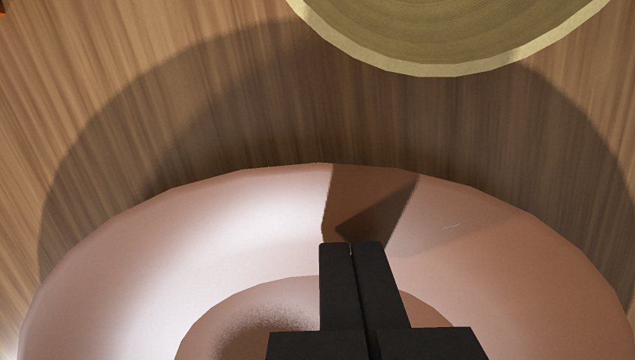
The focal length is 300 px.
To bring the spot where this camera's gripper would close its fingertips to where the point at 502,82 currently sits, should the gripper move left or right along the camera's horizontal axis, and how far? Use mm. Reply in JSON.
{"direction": "right", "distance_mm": 50}

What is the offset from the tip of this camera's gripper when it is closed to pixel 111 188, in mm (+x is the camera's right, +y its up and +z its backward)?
(-92, 29, -6)

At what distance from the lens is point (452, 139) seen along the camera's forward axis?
0.357 feet

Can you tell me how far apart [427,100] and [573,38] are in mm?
47

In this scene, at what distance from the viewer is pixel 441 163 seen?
11.2 centimetres

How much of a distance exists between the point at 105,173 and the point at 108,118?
0.072 ft

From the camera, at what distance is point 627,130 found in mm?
107

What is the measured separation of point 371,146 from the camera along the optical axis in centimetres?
11.0

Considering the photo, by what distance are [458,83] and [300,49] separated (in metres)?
0.054

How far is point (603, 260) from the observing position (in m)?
0.127

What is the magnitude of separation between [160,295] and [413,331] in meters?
0.104

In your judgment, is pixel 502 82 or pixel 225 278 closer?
pixel 502 82

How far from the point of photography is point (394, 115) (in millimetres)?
106

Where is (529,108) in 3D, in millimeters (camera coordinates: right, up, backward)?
(73, 25, -105)

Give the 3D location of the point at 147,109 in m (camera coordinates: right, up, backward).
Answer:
(-0.059, 0.025, -0.106)

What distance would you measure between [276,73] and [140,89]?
0.155 feet

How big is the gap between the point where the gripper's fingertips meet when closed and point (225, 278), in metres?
0.052

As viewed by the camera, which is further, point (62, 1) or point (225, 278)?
point (225, 278)

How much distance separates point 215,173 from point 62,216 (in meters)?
0.067

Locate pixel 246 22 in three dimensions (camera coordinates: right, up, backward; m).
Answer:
(-0.022, 0.049, -0.096)

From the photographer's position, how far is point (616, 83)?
0.101 metres

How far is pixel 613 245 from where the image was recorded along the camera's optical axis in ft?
0.409

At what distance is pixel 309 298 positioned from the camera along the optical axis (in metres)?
0.132
